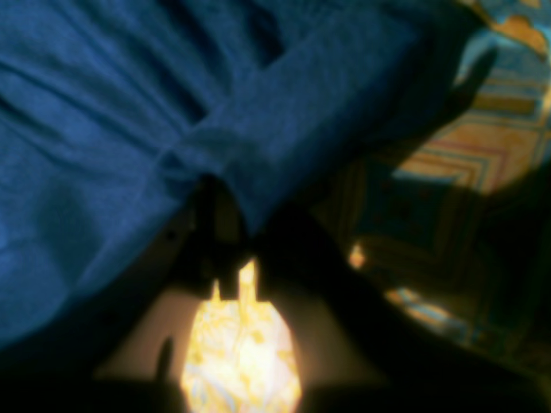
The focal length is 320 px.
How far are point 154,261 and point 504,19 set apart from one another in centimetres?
12.2

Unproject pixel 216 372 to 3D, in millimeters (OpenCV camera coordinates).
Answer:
(-38, 106, 196)

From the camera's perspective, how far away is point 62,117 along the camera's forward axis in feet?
0.56

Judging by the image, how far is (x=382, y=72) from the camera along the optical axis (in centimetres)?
9.1

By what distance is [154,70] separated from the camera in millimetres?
139

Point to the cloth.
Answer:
(45, 143)

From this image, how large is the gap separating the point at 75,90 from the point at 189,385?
0.658ft

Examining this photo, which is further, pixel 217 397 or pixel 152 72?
pixel 217 397

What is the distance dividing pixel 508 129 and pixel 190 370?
213 mm

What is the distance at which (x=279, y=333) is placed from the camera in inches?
6.52

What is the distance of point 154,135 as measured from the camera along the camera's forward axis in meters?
0.15

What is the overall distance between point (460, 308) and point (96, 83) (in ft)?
0.64

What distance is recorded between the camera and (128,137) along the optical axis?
156 millimetres

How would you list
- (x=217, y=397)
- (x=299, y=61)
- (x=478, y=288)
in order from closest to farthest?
(x=299, y=61), (x=478, y=288), (x=217, y=397)

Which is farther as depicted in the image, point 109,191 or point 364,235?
point 109,191

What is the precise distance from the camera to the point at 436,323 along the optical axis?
13.0 centimetres

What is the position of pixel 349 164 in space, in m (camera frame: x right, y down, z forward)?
(0.028, -0.017, 0.128)

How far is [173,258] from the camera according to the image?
2.88 inches
